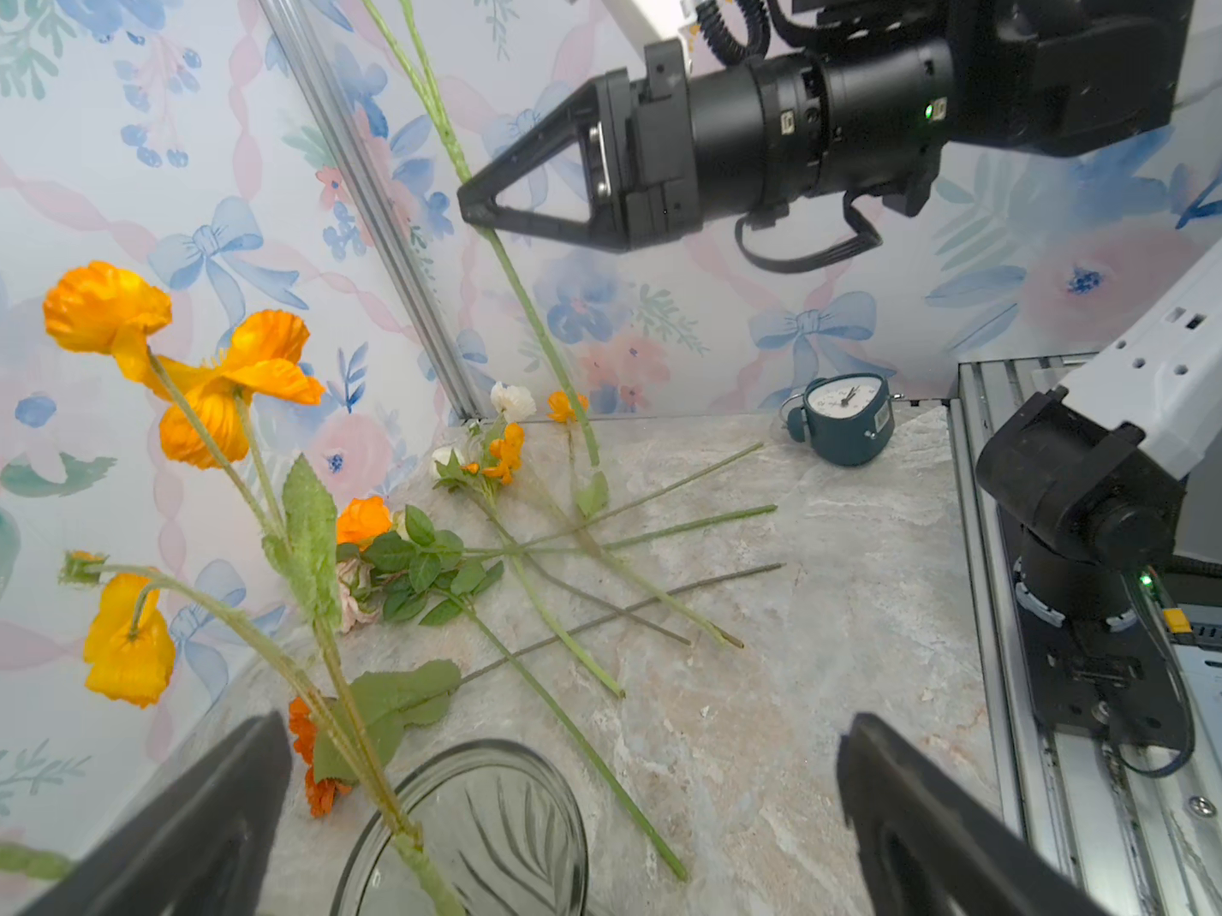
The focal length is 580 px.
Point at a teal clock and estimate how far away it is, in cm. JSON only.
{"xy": [840, 418], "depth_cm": 57.3}
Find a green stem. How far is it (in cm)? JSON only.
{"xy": [497, 643], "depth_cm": 53.8}
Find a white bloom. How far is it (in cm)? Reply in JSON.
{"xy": [509, 396], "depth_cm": 83.6}
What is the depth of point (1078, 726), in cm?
35.1
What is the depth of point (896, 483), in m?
0.552
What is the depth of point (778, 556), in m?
0.530
